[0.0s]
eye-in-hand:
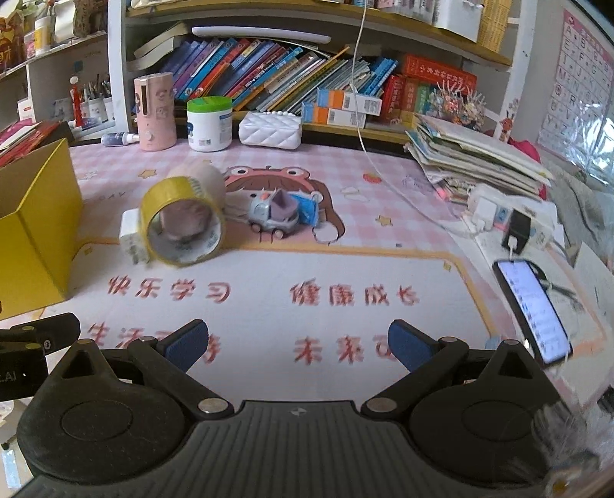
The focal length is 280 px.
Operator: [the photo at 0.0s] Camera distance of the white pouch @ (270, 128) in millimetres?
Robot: 524 millimeters.
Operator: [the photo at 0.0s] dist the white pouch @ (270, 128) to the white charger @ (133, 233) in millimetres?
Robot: 364 millimeters.
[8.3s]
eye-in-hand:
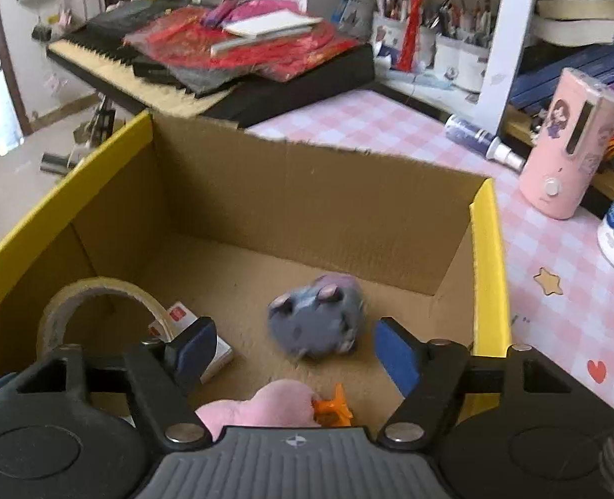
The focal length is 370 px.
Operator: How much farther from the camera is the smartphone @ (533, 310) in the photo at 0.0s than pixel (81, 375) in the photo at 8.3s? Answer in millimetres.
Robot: 191 millimeters.
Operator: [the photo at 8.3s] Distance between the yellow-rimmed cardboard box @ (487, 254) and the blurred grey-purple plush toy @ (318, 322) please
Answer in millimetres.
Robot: 108 millimeters.
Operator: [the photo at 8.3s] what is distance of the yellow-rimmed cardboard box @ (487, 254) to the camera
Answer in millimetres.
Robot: 176 millimeters.
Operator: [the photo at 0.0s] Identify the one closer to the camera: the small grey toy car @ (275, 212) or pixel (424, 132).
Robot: The small grey toy car @ (275, 212).
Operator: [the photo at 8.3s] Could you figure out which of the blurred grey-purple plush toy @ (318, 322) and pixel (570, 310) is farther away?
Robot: Pixel (570, 310).
